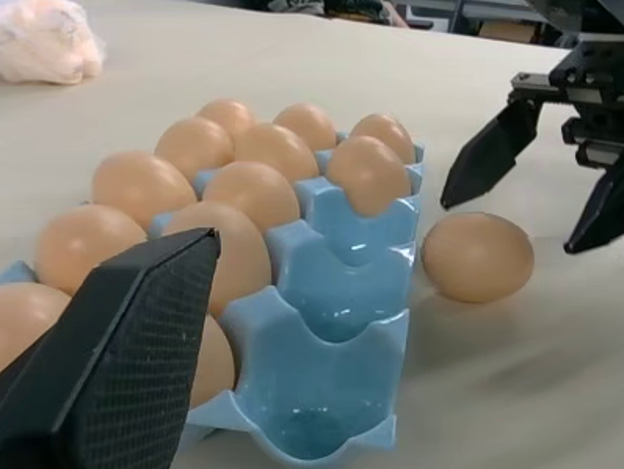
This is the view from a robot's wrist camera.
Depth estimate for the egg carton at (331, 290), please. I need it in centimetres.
23.7 centimetres.
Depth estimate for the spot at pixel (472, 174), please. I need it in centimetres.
31.7 centimetres.
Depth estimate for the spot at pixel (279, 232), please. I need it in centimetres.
23.9 centimetres.
